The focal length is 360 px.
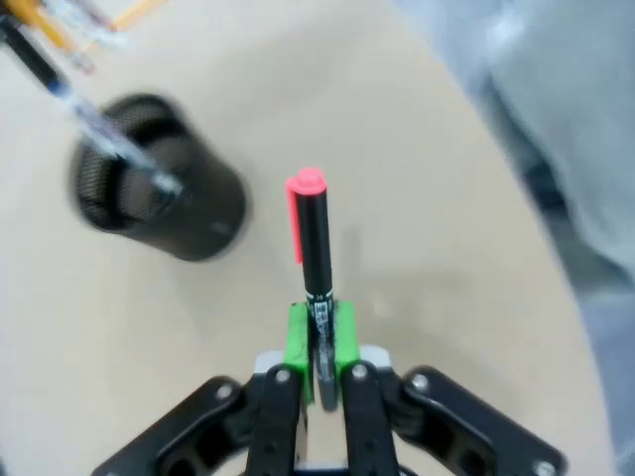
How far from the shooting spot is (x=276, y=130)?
26.5 centimetres

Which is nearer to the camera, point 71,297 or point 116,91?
point 71,297

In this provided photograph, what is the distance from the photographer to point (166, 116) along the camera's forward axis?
0.176 metres

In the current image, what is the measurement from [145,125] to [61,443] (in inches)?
11.65

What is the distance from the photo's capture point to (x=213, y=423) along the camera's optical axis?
0.283 feet

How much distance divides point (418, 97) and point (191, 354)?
259 millimetres

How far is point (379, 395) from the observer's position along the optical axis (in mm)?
92

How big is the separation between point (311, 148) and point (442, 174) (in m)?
0.098

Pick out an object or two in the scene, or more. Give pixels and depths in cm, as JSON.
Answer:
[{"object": "red cap", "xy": [311, 181], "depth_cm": 10.8}]

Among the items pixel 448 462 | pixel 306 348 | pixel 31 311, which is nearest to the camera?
pixel 448 462

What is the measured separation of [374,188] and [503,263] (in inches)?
4.19

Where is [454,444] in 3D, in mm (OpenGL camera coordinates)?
(37, -53, -82)

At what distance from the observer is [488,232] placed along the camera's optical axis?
236 mm

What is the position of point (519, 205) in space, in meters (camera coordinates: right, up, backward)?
(0.148, 0.030, -0.236)

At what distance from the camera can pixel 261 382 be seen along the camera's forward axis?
0.103 meters

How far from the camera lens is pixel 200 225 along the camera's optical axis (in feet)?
0.645

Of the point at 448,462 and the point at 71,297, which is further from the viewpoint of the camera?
the point at 71,297

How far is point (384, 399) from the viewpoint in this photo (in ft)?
0.308
